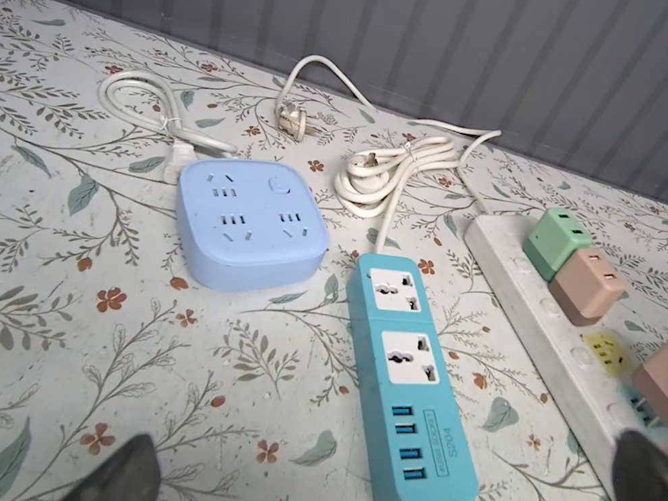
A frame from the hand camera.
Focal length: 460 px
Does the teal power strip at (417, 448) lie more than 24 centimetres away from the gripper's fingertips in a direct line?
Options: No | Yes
No
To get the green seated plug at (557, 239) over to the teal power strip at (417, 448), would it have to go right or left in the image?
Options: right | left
left
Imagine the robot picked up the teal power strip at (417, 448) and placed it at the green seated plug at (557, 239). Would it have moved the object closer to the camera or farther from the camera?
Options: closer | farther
farther
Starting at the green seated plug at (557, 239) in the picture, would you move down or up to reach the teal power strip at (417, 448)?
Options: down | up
down
